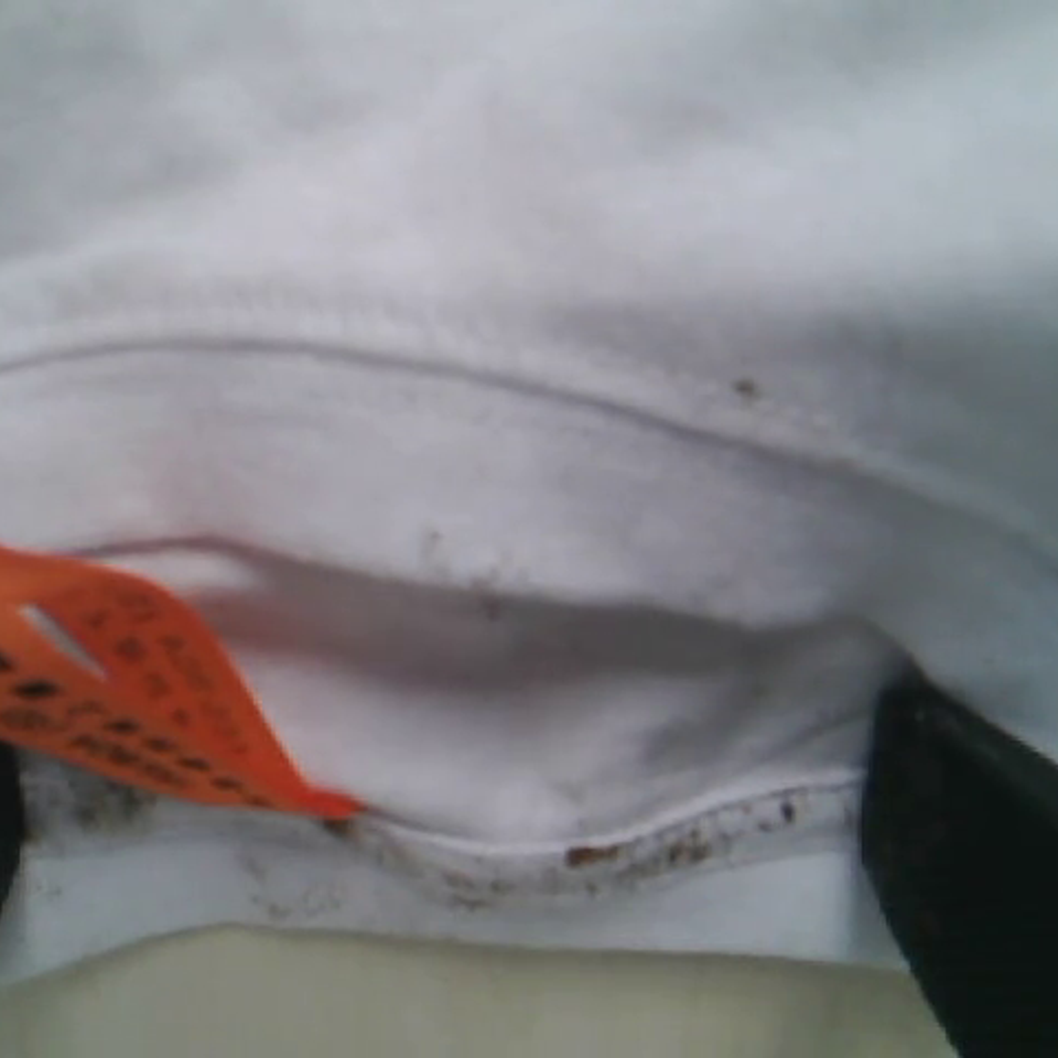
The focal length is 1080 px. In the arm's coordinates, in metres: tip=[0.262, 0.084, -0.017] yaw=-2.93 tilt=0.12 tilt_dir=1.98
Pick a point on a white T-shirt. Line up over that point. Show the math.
White T-shirt: at (258, 369)
Spot straight below the gripper: (449, 769)
Gap right in the image ~ -0.017 m
Gap up in the image ~ 0.048 m
Image right, in the arm's axes = (cos(yaw), sin(yaw)) = (cos(-2.93), sin(-2.93)) = (-0.978, -0.210)
Image up, in the arm's axes = (-sin(yaw), cos(yaw)) = (0.210, -0.978)
Move = gap right * image right + gap up * image up = -0.017 * (-0.978, -0.210) + 0.048 * (0.210, -0.978) = (0.027, -0.043) m
New position = tip + move = (0.262, 0.084) + (0.027, -0.043) = (0.289, 0.041) m
Distance to move = sqrt(0.027**2 + (-0.043)**2) = 0.051 m
Lined up already (within 0.02 m)? 0.051 >= 0.02, so no
